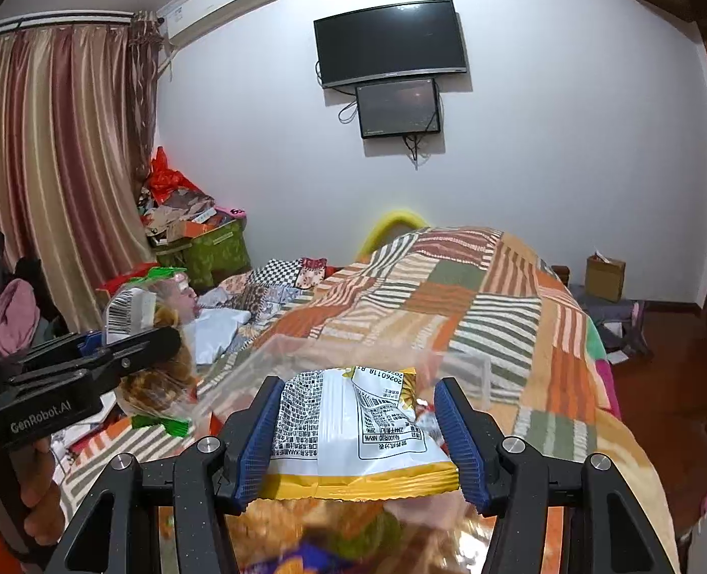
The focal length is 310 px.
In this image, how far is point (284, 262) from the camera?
1209 millimetres

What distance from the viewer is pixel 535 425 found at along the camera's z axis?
26.4 cm

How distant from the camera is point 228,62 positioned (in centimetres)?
147.5

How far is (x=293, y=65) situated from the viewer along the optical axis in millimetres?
1411

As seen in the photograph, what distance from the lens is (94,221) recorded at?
1.315 meters

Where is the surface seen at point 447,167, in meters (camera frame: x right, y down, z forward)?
(0.466, -0.607, 1.448)

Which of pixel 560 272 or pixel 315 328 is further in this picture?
pixel 560 272

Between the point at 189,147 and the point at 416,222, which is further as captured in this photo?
the point at 189,147

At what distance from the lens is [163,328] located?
150 millimetres

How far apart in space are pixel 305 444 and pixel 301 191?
1.771 m

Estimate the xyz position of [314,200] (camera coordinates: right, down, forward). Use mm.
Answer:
(-222, -495, 1734)

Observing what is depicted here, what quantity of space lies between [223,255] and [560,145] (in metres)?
1.924

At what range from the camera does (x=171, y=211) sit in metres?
1.754

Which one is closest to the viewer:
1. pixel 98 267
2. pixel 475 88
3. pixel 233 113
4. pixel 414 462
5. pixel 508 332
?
pixel 414 462

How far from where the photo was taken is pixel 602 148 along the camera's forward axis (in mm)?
1103

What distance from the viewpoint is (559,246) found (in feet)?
4.631

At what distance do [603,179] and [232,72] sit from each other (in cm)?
220.3

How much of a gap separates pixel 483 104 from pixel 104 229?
2.147m

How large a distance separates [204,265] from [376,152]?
1087 mm

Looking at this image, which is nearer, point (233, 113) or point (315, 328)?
point (315, 328)

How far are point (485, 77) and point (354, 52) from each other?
65.2 centimetres

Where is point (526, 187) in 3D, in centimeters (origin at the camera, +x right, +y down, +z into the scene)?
(86.6, -51.8, 135.5)

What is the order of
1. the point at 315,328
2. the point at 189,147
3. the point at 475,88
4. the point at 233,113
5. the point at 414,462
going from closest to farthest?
the point at 414,462 → the point at 315,328 → the point at 475,88 → the point at 233,113 → the point at 189,147
